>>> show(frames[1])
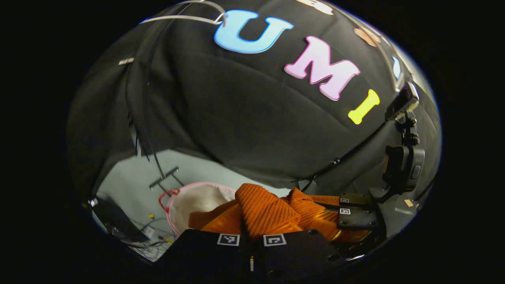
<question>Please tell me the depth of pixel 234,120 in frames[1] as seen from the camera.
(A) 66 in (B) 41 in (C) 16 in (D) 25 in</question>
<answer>(D)</answer>
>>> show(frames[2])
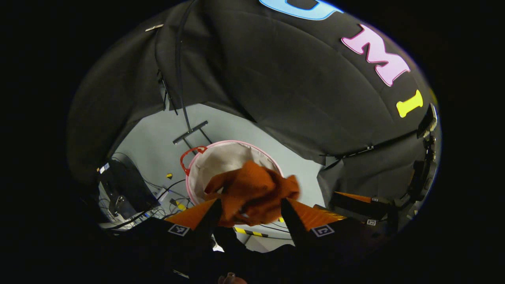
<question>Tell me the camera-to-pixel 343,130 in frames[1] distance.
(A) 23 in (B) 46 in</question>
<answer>(A)</answer>
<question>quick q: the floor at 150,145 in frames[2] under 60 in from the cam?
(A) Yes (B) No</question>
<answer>(A)</answer>
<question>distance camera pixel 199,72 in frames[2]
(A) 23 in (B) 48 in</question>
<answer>(A)</answer>
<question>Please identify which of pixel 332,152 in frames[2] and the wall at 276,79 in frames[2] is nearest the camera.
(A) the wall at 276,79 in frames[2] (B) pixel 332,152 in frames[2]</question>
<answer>(A)</answer>
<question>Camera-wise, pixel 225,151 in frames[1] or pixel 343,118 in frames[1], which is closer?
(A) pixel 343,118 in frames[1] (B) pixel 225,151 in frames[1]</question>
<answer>(A)</answer>
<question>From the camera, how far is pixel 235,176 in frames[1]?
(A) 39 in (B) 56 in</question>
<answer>(A)</answer>
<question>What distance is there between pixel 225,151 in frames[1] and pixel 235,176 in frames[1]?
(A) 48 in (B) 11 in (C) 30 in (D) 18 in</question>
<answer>(B)</answer>
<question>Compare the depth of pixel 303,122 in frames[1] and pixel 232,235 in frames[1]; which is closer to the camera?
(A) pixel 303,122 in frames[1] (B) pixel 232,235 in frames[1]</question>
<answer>(B)</answer>
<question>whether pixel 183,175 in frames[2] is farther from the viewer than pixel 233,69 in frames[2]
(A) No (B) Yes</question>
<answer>(B)</answer>
